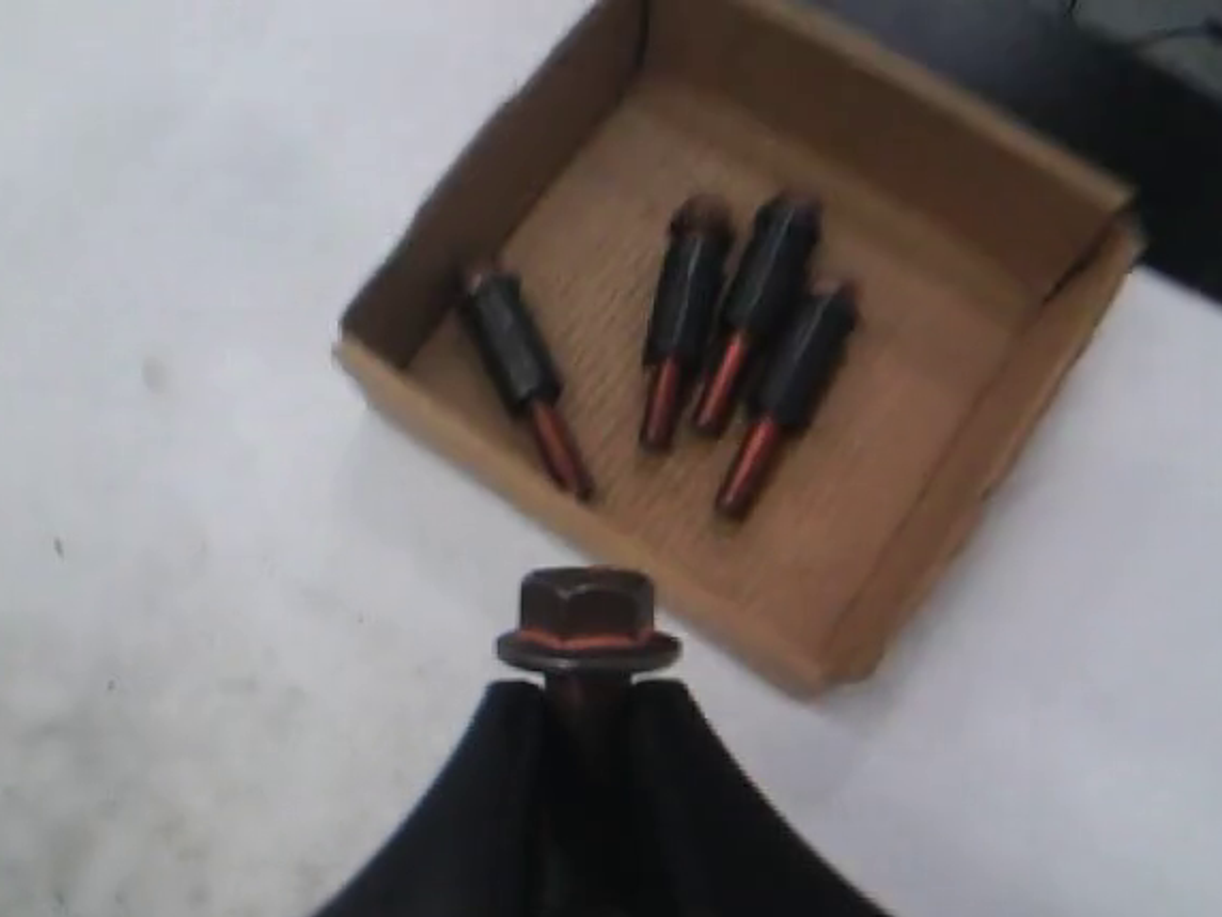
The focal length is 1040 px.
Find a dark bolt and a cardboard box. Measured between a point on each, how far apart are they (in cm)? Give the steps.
Dark bolt: pixel (772, 268), depth ≈ 30.2 cm
Cardboard box: pixel (992, 246), depth ≈ 31.3 cm
Offset in the image plane ≈ 6.8 cm
Depth offset = 31.3 − 30.2 = 1.1 cm
Straight-line distance = √(offset in the image plane² + depth offset²) = √(6.8² + 1.1²) = 6.9 cm
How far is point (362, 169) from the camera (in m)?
0.333
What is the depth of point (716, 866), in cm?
7.9
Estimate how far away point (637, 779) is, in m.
0.101
